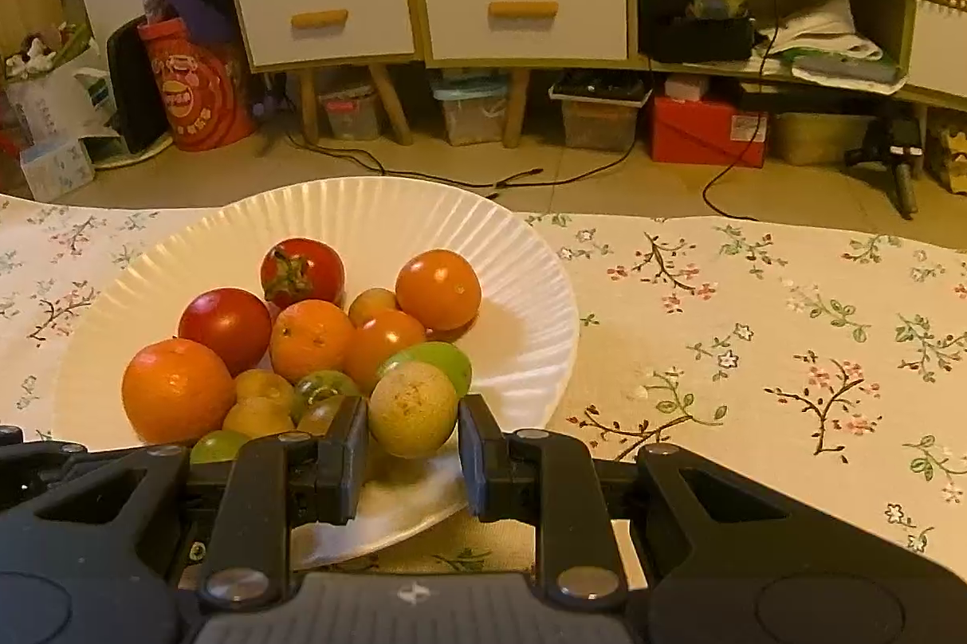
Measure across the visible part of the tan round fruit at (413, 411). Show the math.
Actual span ≈ 2.2 cm
Edges: (413, 362), (413, 457)
Span in the image = 457 − 362 = 95 px
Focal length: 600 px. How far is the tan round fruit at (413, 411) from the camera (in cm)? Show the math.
Distance = focal length × actual span / span in the image = 600 × 2.2 / 95 = 13.9 cm
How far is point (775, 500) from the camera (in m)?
0.066
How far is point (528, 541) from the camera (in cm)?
17.2
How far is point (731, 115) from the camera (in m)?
0.910
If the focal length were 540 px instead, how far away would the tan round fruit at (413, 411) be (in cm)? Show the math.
Distance = focal length × actual span / span in the image = 540 × 2.2 / 95 = 12.5 cm
